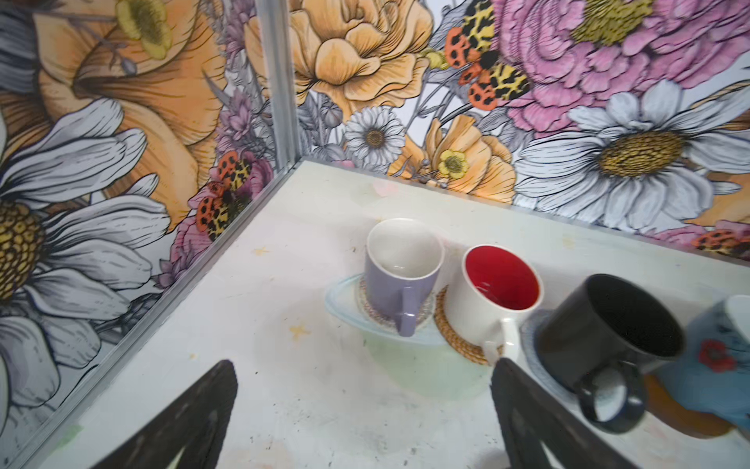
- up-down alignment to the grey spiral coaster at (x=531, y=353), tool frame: 18.0 cm down.
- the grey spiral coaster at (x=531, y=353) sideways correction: 20.1 cm right.
